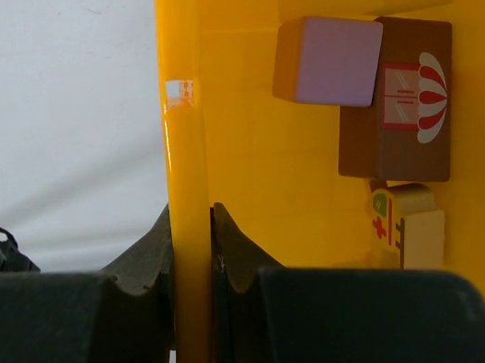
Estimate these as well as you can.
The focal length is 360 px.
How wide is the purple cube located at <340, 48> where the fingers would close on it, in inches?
About 1.3 in.
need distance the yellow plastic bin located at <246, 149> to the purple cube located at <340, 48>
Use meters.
About 0.064 m.
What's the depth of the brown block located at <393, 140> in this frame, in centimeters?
About 15.3 cm.
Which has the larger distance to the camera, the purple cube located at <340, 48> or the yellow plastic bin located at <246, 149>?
The yellow plastic bin.
